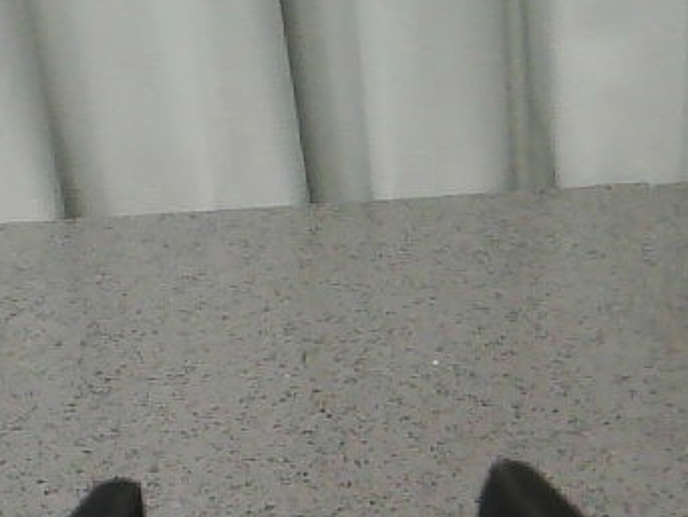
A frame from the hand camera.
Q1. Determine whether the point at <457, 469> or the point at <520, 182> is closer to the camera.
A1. point at <457, 469>

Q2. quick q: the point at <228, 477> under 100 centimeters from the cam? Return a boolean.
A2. true

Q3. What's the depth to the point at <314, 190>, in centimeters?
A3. 67.4

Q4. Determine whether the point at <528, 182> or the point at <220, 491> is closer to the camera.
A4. point at <220, 491>

